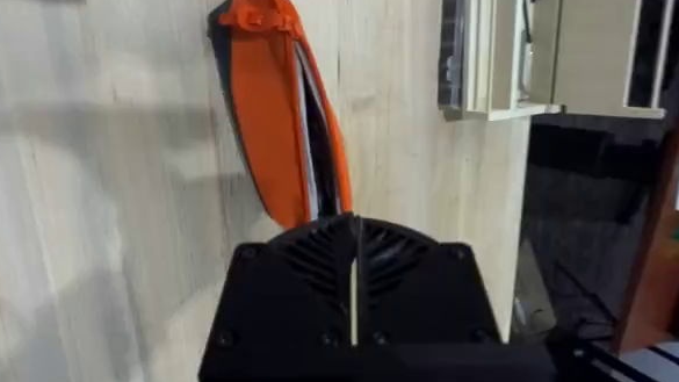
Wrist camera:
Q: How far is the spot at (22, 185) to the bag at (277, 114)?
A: ~20.9 cm
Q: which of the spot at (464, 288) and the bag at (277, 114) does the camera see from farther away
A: the bag at (277, 114)
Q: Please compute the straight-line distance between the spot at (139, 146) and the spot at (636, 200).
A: ~300.4 cm
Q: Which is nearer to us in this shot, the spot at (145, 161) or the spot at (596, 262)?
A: the spot at (145, 161)
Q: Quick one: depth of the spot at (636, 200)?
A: ~259.3 cm
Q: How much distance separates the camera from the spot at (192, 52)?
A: ~37.8 cm
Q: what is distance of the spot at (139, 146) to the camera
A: ~37.6 cm
